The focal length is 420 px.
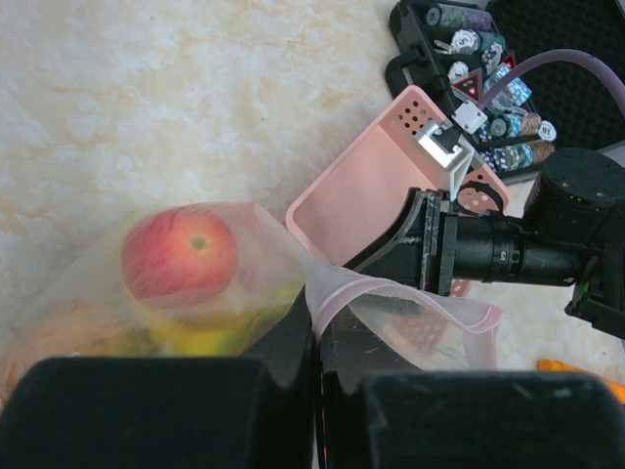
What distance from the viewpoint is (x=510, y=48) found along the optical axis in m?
0.749

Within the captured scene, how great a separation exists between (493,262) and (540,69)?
1.867 ft

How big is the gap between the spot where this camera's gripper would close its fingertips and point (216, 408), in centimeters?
11.8

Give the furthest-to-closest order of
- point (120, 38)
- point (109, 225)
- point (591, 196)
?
point (120, 38)
point (109, 225)
point (591, 196)

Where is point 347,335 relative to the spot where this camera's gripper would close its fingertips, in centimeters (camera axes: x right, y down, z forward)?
(0.5, 0.3, -5.4)

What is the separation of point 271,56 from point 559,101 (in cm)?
51.4

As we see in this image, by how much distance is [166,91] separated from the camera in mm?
466

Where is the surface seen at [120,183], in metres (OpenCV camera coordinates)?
(-0.186, -0.050, 0.412)

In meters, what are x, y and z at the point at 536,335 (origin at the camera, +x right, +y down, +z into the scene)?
(0.339, 0.153, 0.626)

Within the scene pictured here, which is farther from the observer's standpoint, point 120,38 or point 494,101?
point 494,101

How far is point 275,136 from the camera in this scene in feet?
1.695

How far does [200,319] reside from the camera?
0.880ft

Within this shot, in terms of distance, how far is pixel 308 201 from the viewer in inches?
19.98

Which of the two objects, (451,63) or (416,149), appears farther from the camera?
(451,63)

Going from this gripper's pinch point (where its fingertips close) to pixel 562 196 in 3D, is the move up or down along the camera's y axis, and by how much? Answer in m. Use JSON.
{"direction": "up", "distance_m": 0.045}

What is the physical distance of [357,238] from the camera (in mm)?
527

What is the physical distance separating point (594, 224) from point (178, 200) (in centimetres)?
36.6

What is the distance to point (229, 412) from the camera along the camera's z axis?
0.031 m

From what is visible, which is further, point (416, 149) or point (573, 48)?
point (573, 48)

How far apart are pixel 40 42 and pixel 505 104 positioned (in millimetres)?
632

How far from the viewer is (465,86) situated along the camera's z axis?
0.656 metres

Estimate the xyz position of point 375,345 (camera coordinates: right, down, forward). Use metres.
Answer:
(0.013, 0.024, 0.090)

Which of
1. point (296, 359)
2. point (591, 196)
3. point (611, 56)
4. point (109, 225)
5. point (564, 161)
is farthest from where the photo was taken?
point (611, 56)

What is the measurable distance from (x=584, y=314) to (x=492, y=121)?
411 mm

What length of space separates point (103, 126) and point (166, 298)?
9.46 inches

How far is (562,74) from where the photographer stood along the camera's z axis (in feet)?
2.386

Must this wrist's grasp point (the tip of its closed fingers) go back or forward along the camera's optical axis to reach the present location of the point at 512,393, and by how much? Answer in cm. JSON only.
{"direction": "back", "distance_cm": 11.7}
